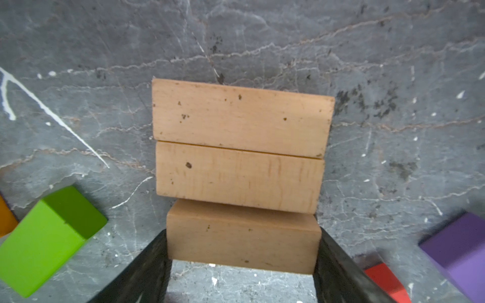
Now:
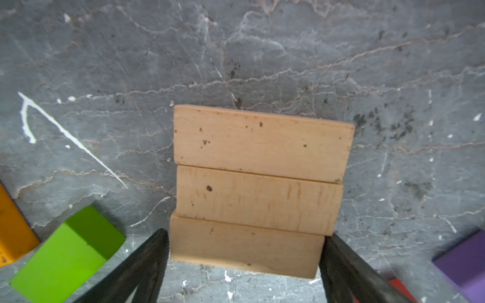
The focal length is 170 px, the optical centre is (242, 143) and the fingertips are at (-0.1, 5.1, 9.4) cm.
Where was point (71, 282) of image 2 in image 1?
[49, 265]
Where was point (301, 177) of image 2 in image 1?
[282, 152]
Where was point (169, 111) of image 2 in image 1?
[150, 87]
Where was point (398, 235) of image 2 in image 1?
[384, 217]
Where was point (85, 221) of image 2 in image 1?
[65, 200]
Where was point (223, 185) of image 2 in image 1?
[202, 161]
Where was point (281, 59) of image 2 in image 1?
[263, 34]
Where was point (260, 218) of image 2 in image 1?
[241, 196]
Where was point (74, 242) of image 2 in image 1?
[53, 222]
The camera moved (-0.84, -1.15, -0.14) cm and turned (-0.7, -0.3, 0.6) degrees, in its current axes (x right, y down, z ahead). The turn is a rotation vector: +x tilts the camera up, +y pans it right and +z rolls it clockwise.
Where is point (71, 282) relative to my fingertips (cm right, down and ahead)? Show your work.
Match in image 1: (49, 265)
Lens distortion: small, but non-square pixels can throw off triangulation
Estimated depth ~ 9.4 cm
Right of the camera ~ -9.5 cm
Down from the camera ~ 7.2 cm
From the fingertips = (right, down, depth) - fingertips = (-9.5, 7.2, 9.4) - (-0.1, 5.1, 9.4) = (-9.4, 2.1, 0.0) cm
Between the fingers? no
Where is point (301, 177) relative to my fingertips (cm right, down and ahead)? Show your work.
Match in image 1: (282, 152)
Lens distortion: small
Without the rotation = (282, 152) rotated by (0.7, 0.3, -0.6) degrees = (283, 150)
Disparity in y = 150 - 177 = -27 px
Pixels from centre = 150 - 143 = 7 px
Depth = (focal length * move down - pixels from centre * move ahead) / disparity = (170 * (-1.15) - 7 * (-0.14)) / (-27) = (-195.5 - (-0.98)) / (-27) = -194.52 / (-27) = 7.2 cm
Right of the camera = (x - centre x) * depth / focal length = (301 - 242) * 7.2 / 170 = 2.5 cm
Down from the camera = (y - centre y) * depth / focal length = (177 - 143) * 7.2 / 170 = 1.4 cm
From the fingertips = (right, down, depth) - fingertips = (2.5, 1.4, 7.2) - (-0.1, 5.1, 9.4) = (2.6, -3.7, -2.2) cm
Between the fingers? no
